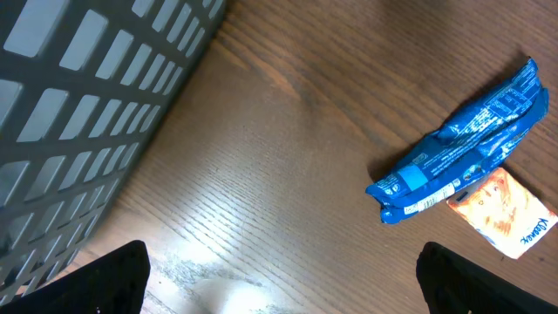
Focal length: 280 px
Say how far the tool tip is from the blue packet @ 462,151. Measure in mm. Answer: 234 millimeters.
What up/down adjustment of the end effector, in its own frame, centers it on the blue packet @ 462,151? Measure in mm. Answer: 35 millimeters down.
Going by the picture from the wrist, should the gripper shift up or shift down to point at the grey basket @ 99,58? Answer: Up.
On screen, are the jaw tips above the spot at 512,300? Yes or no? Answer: Yes.
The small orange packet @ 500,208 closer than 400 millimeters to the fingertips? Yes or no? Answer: Yes.
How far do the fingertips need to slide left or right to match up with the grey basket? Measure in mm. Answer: 85 millimeters to the left.
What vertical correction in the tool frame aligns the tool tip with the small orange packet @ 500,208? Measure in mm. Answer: 80 millimeters down.
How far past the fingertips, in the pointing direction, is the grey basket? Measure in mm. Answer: 69 millimeters.
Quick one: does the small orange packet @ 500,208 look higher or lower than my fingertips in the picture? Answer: Higher.
